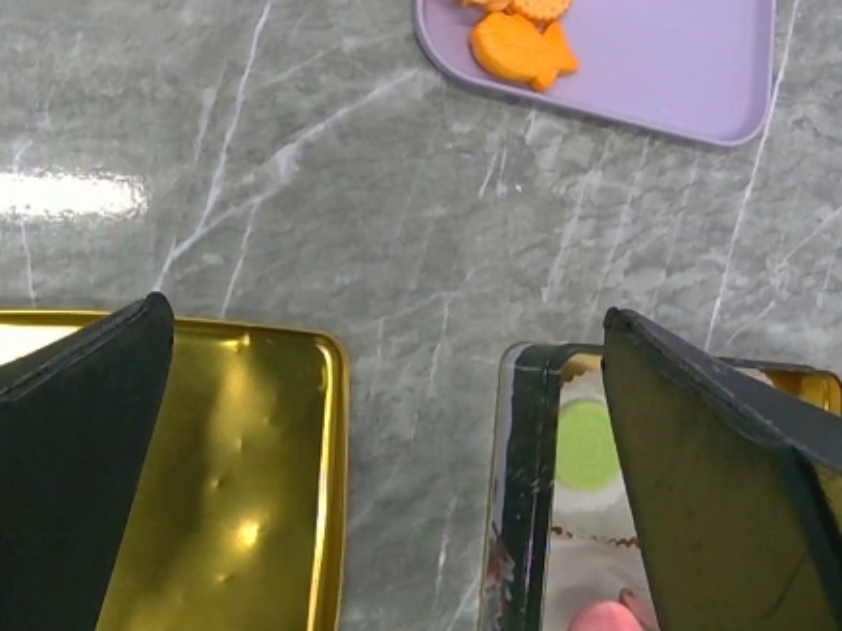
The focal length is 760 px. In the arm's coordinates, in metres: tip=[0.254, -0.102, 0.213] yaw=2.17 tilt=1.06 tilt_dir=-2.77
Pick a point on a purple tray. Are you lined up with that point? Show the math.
Purple tray: at (669, 24)
Going straight down, the gripper lands at: (240, 327)
Offset right in the image: about 0.235 m
Offset up in the image: about 0.175 m
Image right, in the arm's axes = (cos(yaw), sin(yaw)) = (cos(2.17), sin(2.17)) = (-0.564, 0.826)
Image up, in the arm's axes = (-sin(yaw), cos(yaw)) = (-0.826, -0.564)
Move = offset right * image right + offset up * image up = 0.235 * (-0.564, 0.826) + 0.175 * (-0.826, -0.564) = (-0.277, 0.095) m
New position = tip + move = (0.254, -0.102) + (-0.277, 0.095) = (-0.023, -0.007) m
Distance to move = sqrt((-0.277)^2 + 0.095^2) = 0.293 m
Lined up (within 0.02 m)? 0.293 >= 0.02, so no
